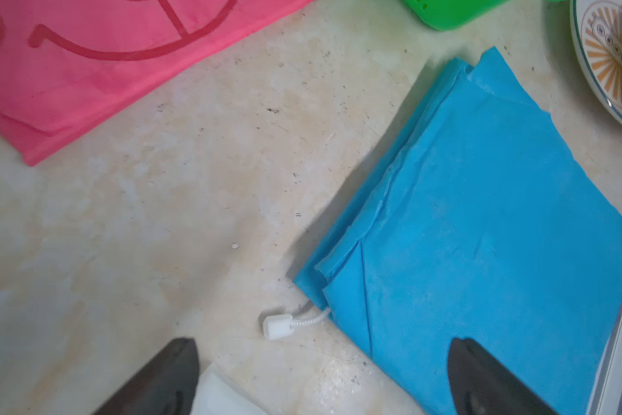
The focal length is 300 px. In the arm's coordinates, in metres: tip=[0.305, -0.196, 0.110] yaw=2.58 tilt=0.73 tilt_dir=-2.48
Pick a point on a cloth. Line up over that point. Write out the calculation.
Cloth: at (479, 242)
Going straight down, the gripper lands at: (268, 294)
Gap right in the image ≈ 0.149 m
Gap up in the image ≈ 0.028 m
Image right, in the arm's axes = (cos(yaw), sin(yaw)) = (cos(2.58), sin(2.58)) = (-0.846, 0.533)
Image up, in the arm's axes = (-sin(yaw), cos(yaw)) = (-0.533, -0.846)
Move = gap right * image right + gap up * image up = 0.149 * (-0.846, 0.533) + 0.028 * (-0.533, -0.846) = (-0.141, 0.056) m
Target = tip + move = (0.305, -0.196) + (-0.141, 0.056) = (0.164, -0.140) m
Length of the move = sqrt((-0.141)^2 + 0.056^2) = 0.152 m
Lined up before the move (within 0.02 m)? 0.152 >= 0.02, so no
